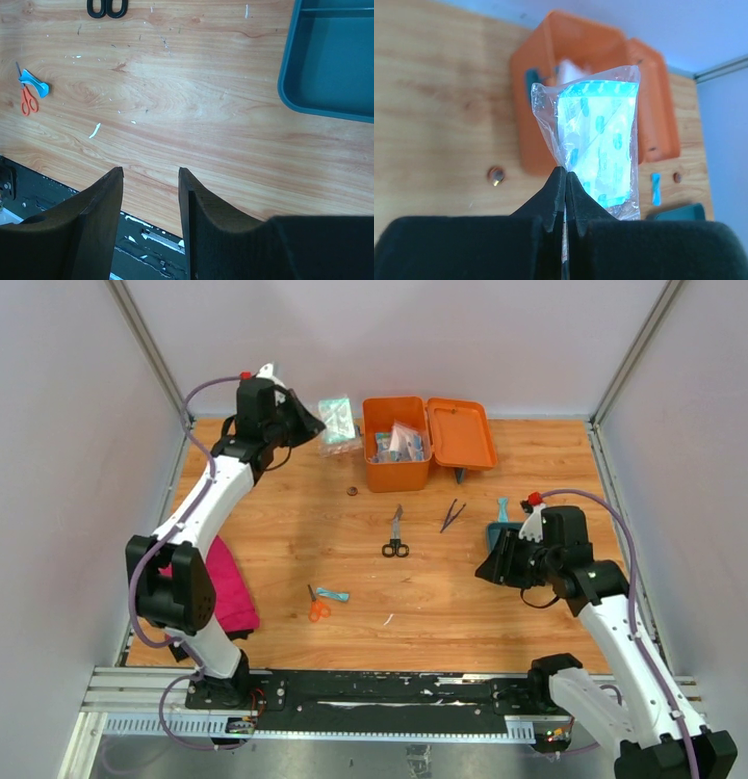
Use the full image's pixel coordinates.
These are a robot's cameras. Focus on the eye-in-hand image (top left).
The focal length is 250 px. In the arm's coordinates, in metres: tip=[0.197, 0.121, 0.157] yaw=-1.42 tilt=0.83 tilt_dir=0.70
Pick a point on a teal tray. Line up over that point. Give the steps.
Teal tray: at (347, 58)
Going straight down, the gripper lands at: (220, 135)
Gap right in the image ≈ 0.104 m
Gap up in the image ≈ 0.074 m
Image right, in the arm's axes = (cos(yaw), sin(yaw)) = (cos(-1.42), sin(-1.42)) = (0.150, -0.989)
Image up, in the arm's axes = (-sin(yaw), cos(yaw)) = (0.989, 0.150)
Move = gap right · image right + gap up · image up = 0.104 · (0.150, -0.989) + 0.074 · (0.989, 0.150) = (0.089, -0.092) m
Target = tip + move = (0.197, 0.121) + (0.089, -0.092) = (0.286, 0.029) m
Distance to move = √(0.089² + (-0.092)²) = 0.128 m
Lined up to begin with (within 0.02 m)? 0.128 ≥ 0.02, so no
